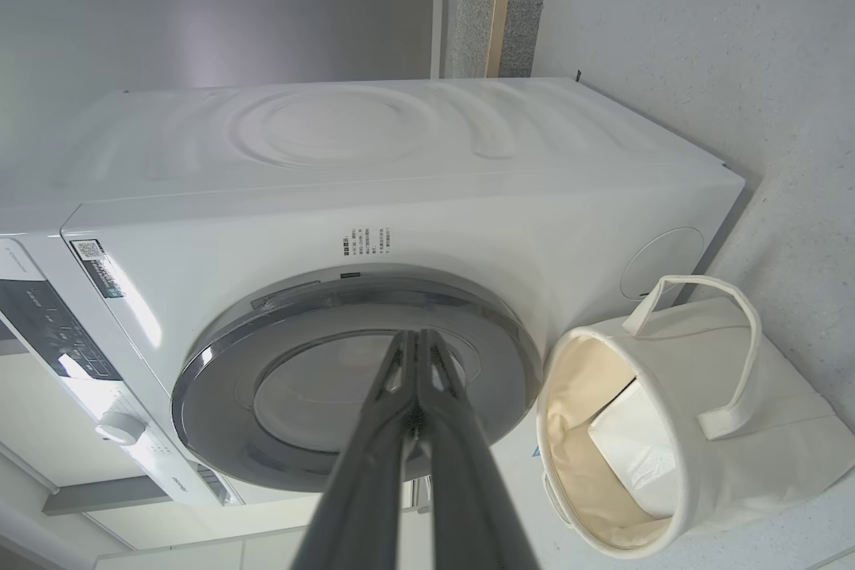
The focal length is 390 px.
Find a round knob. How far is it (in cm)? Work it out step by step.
Location: (119, 426)
Edges: (101, 418), (139, 437)
Size in the image = sqrt((139 - 101)**2 + (437 - 418)**2) = 42 px
Real size ~ 4.8 cm
Distance = focal length * real size / size in the image = 390 * 4.8 / 42 = 44.6 cm
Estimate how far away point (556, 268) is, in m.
0.445
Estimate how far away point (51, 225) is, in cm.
31.8
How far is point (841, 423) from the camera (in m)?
0.367
